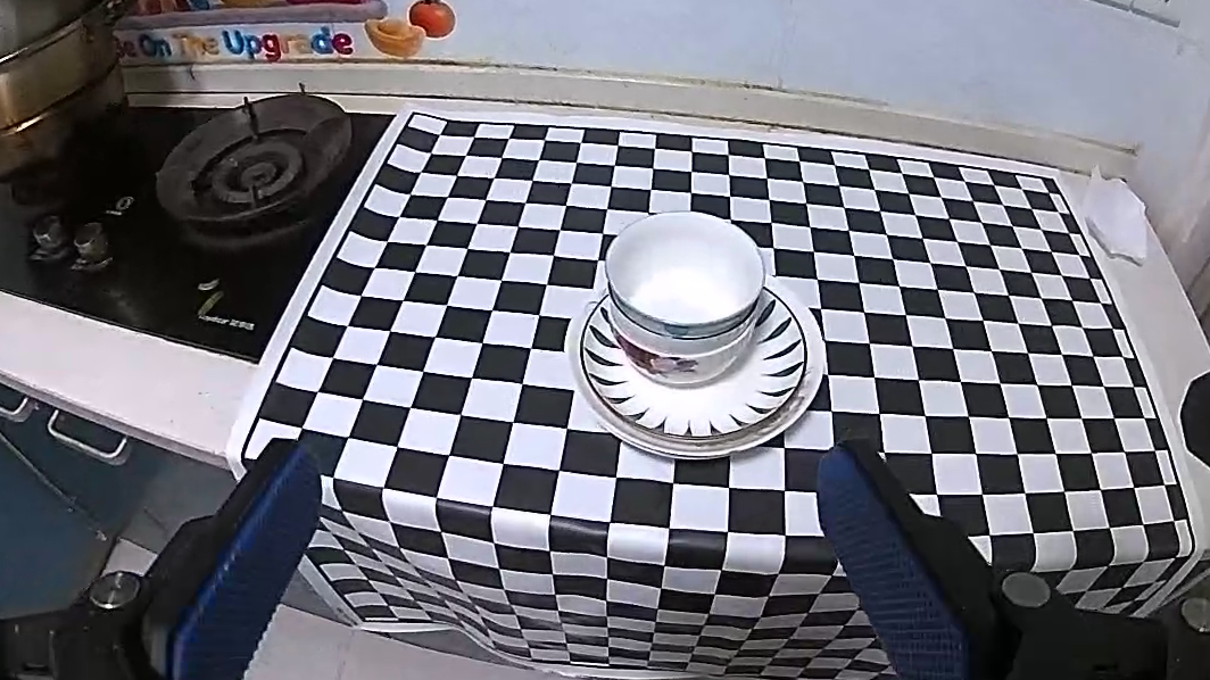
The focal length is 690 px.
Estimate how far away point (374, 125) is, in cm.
80.5
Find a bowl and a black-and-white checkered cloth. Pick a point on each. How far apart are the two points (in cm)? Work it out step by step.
Bowl: at (684, 275), depth ≈ 50.8 cm
Black-and-white checkered cloth: at (481, 502), depth ≈ 47.4 cm
Offset across the image ≈ 22.4 cm
Depth offset = 50.8 - 47.4 = 3.4 cm
Distance = sqrt(offset across the image^2 + depth offset^2) = sqrt(22.4^2 + 3.4^2) = 22.7 cm
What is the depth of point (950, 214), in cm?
68.3
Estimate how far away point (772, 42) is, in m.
0.748
